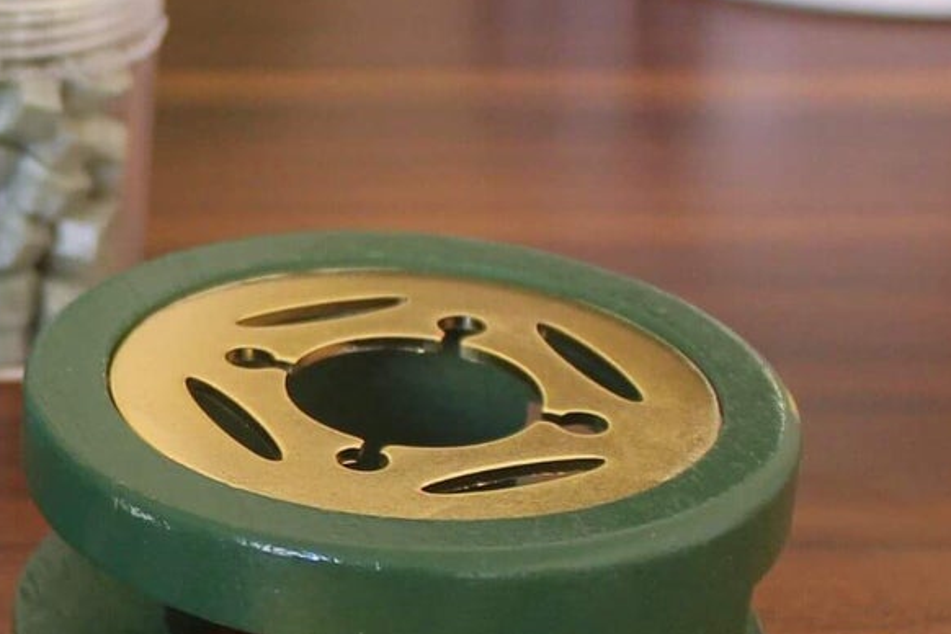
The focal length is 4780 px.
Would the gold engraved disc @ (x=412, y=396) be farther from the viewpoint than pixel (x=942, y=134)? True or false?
False
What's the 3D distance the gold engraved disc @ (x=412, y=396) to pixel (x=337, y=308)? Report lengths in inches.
0.5 inches
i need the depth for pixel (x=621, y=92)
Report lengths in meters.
0.648 meters
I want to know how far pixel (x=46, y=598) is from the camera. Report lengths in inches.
19.2 inches
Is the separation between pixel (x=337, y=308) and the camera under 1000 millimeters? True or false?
True
